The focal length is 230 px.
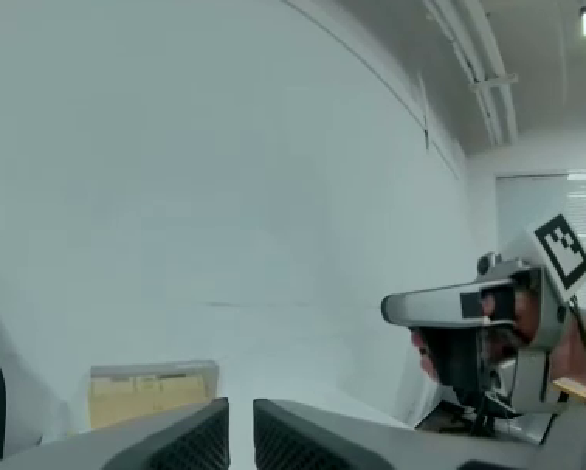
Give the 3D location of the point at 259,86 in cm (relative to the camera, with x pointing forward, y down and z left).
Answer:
(60.8, -41.1, 7.4)

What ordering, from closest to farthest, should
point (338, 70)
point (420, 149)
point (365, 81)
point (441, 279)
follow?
1. point (338, 70)
2. point (365, 81)
3. point (420, 149)
4. point (441, 279)

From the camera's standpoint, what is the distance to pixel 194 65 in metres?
0.490

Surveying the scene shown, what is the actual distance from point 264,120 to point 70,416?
84.0cm

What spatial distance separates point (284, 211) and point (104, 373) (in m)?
0.561

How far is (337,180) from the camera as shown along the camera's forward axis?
782mm

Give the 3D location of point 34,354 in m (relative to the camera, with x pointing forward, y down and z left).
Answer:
(0.227, 0.202, 0.465)

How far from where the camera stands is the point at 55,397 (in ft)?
0.762

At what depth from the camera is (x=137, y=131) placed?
40.2 centimetres

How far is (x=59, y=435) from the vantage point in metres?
0.213

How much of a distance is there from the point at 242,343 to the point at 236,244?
0.247 m

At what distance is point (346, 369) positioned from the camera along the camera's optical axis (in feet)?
2.604

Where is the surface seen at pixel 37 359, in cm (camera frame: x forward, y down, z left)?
(22.9, 21.2, 46.2)

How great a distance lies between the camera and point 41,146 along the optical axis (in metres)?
0.277

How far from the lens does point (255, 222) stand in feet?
1.871

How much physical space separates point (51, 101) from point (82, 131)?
0.098 m

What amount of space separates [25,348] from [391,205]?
123.9 cm

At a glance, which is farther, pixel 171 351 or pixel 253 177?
pixel 253 177

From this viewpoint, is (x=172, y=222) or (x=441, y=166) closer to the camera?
(x=172, y=222)

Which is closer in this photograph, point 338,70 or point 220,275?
point 220,275

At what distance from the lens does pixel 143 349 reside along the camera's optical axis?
37.1 cm

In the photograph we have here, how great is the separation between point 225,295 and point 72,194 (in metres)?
0.384

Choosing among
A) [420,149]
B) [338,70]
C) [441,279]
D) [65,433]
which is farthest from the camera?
[441,279]
